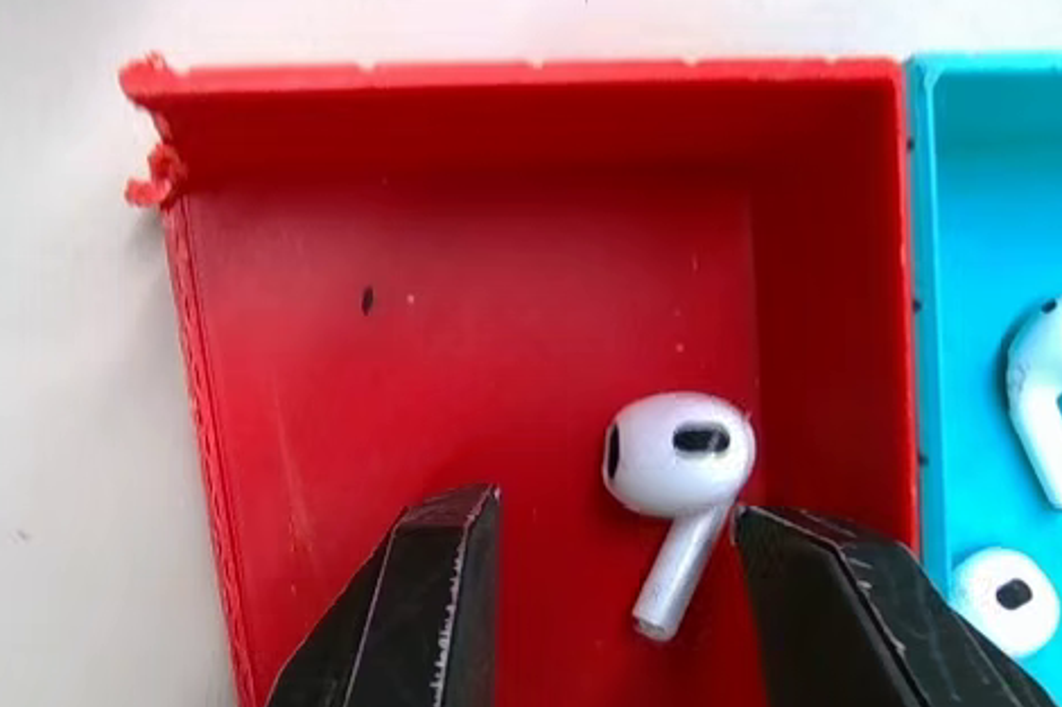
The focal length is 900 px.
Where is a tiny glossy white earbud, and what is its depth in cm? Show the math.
Pixel: (1002, 592)
Opposite edges: (965, 558), (1050, 635)
Size in pixels = sqrt((1050 - 965)^2 + (635 - 558)^2) = 115 px
Physical size: about 1.6 cm
Distance from the camera = focal length * physical size / size in pixels = 900 * 1.6 / 115 = 12.5 cm
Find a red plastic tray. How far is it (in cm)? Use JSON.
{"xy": [439, 265], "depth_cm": 10.8}
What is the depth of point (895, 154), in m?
0.088
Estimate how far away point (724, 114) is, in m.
0.093
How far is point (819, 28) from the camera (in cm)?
12.5
